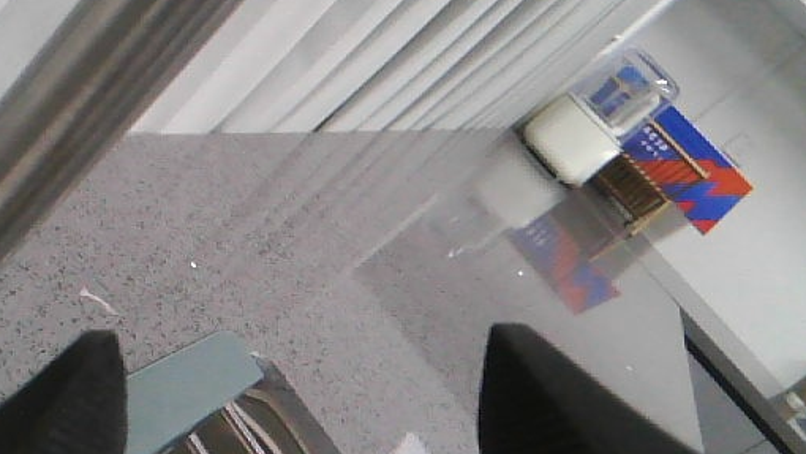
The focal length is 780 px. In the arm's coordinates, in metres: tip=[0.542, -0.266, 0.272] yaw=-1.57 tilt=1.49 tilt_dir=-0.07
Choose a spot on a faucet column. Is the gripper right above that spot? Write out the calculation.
Faucet column: at (84, 87)
Where the gripper would land: below the image
Error right in the image ≈ -0.052 m
Error up in the image ≈ 0.044 m
Image right, in the arm's axes = (cos(yaw), sin(yaw)) = (cos(-1.57), sin(-1.57)) = (0.001, -1.000)
Image up, in the arm's axes = (-sin(yaw), cos(yaw)) = (1.000, 0.001)
Move = error right · image right + error up · image up = -0.052 · (0.001, -1.000) + 0.044 · (1.000, 0.001) = (0.044, 0.052) m
Goal = tip + move = (0.542, -0.266) + (0.044, 0.052) = (0.586, -0.214) m
Distance to move = √(0.044² + 0.052²) = 0.068 m
Lined up (within 0.02 m)? 0.068 ≥ 0.02, so no
